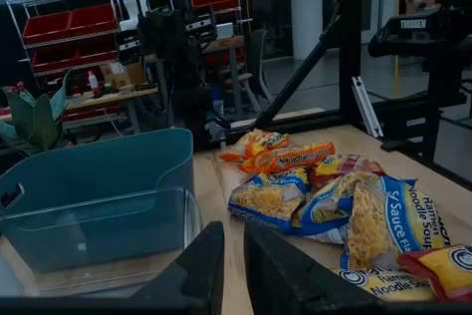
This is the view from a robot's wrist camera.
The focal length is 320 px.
The distance separating the packets @ (x=356, y=208) from the fingertips is 26.1 cm.
